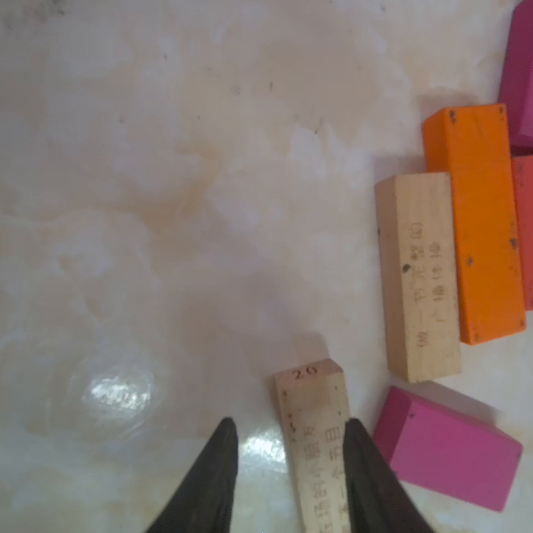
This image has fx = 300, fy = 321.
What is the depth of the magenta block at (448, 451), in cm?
12.9
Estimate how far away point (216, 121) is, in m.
0.111
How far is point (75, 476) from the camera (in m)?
0.105
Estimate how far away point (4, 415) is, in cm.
10.0
